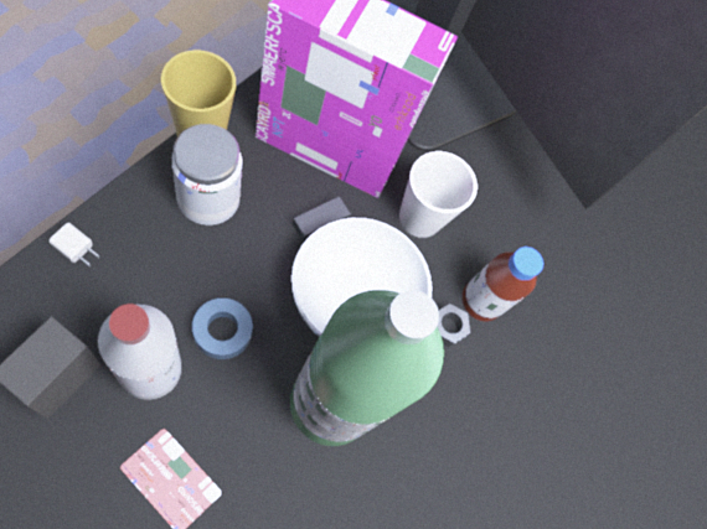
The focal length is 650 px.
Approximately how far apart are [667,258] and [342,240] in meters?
0.416

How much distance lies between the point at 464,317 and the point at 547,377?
11.8 cm

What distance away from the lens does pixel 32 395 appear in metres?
0.553

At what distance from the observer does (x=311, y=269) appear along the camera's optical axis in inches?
27.99

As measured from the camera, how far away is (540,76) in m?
0.689

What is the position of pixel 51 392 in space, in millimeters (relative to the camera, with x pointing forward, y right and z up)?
(577, -273, -115)

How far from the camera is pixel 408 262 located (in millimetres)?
721

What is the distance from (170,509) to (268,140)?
0.420 metres

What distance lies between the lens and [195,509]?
61.2 cm

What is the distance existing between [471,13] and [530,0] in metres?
0.094

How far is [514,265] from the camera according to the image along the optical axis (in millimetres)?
645

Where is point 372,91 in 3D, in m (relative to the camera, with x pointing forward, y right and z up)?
(0.623, 0.018, 0.163)

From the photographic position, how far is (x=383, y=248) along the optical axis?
2.397 feet

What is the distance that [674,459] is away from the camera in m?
0.727

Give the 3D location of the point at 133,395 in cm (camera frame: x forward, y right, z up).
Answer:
(63.8, -21.9, -13.1)

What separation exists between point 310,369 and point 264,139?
13.82 inches

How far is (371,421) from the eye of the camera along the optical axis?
1.666 ft

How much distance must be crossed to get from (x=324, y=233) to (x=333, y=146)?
0.329 ft
